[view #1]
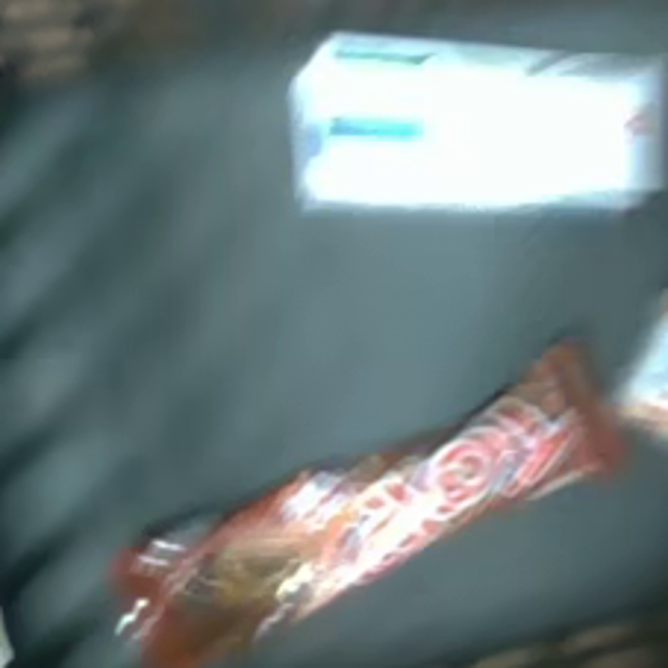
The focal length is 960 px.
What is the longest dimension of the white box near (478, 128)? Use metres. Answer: 0.143 m
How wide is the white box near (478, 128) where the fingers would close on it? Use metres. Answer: 0.063 m
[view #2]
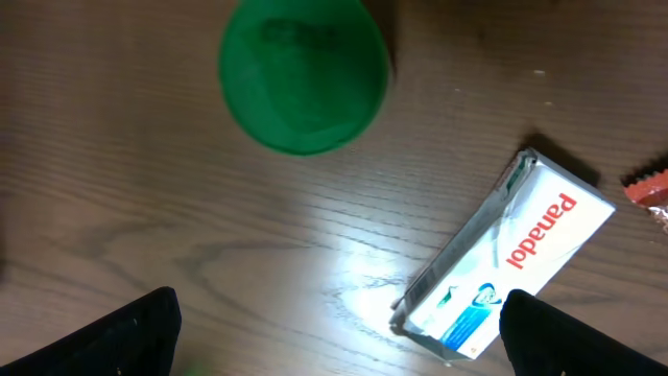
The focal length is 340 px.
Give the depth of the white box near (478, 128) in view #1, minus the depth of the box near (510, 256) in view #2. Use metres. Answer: 0.168 m
